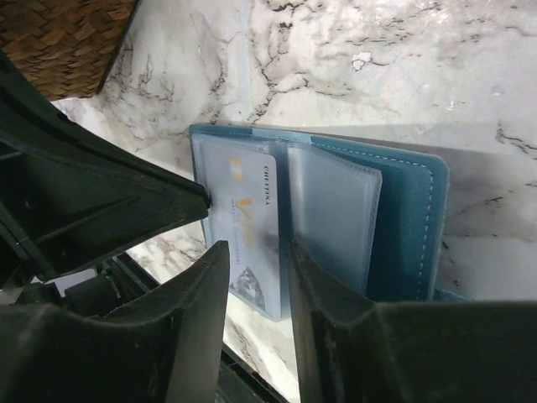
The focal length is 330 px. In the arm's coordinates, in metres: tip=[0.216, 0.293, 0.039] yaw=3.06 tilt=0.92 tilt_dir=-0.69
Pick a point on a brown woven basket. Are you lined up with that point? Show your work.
Brown woven basket: pixel (62, 42)
Spot straight below the gripper: (275, 238)
Offset right in the picture ≈ -0.159 m
Offset up in the picture ≈ 0.091 m
Picture right, in the arm's axes = (cos(yaw), sin(yaw)) = (cos(3.06), sin(3.06)) = (-0.997, 0.082)
Picture up, in the arm's axes = (-sin(yaw), cos(yaw)) = (-0.082, -0.997)
Move = offset right × picture right + offset up × picture up = -0.159 × (-0.997, 0.082) + 0.091 × (-0.082, -0.997) = (0.151, -0.104) m
Goal = tip + move = (0.216, 0.293) + (0.151, -0.104) = (0.367, 0.189) m
Length of the move = √(0.151² + (-0.104)²) = 0.183 m
Lined up (within 0.02 m)? 0.183 ≥ 0.02, so no
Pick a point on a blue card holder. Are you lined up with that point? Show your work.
Blue card holder: pixel (407, 241)
Spot straight below the gripper: (275, 238)
Offset right in the picture ≈ 0.057 m
Offset up in the picture ≈ 0.017 m
Picture right, in the arm's axes = (cos(yaw), sin(yaw)) = (cos(3.06), sin(3.06)) = (-0.997, 0.082)
Picture up, in the arm's axes = (-sin(yaw), cos(yaw)) = (-0.082, -0.997)
Move = offset right × picture right + offset up × picture up = 0.057 × (-0.997, 0.082) + 0.017 × (-0.082, -0.997) = (-0.058, -0.012) m
Goal = tip + move = (0.216, 0.293) + (-0.058, -0.012) = (0.158, 0.281) m
Length of the move = √((-0.058)² + (-0.012)²) = 0.059 m
Lined up (within 0.02 m)? 0.059 ≥ 0.02, so no
